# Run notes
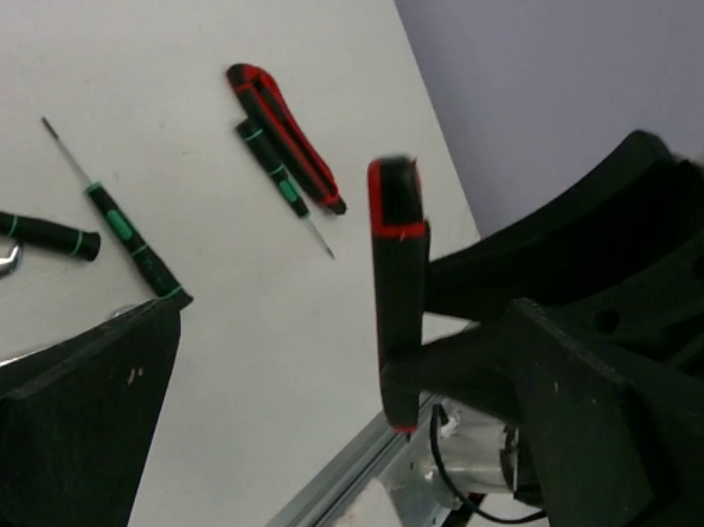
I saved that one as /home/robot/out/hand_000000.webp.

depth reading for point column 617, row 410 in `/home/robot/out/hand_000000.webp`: 0.09 meters
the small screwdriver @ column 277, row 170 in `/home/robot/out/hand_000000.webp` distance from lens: 0.46 meters
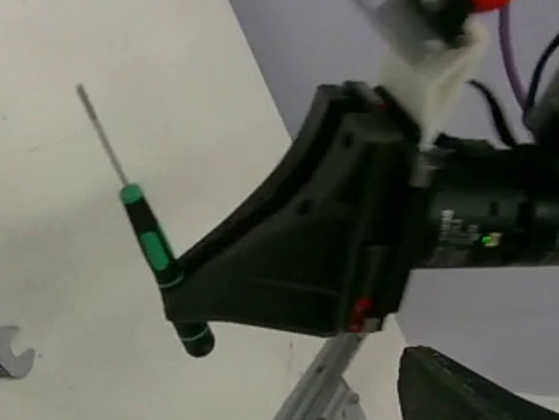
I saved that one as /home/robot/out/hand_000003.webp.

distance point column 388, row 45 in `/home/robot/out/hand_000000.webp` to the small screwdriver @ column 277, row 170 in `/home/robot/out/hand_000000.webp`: 0.30 meters
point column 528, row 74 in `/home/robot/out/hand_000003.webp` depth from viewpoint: 0.74 meters
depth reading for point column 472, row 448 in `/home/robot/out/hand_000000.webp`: 0.51 meters
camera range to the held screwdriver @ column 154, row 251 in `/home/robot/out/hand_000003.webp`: 0.28 meters
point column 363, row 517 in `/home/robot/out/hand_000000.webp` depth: 0.45 meters
